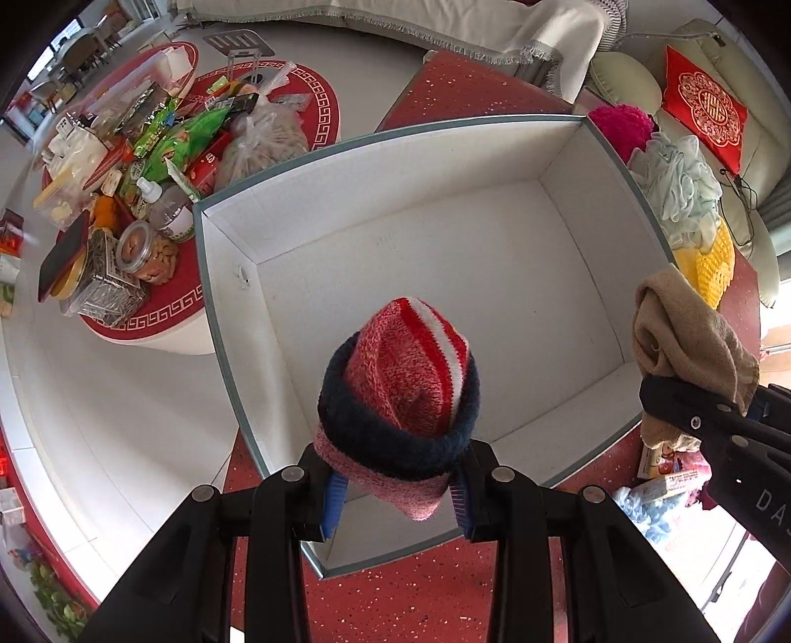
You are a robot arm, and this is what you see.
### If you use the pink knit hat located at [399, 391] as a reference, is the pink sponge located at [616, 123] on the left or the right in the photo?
Right.

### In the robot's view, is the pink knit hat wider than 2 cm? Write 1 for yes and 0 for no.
1

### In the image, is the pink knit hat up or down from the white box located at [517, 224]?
Down.

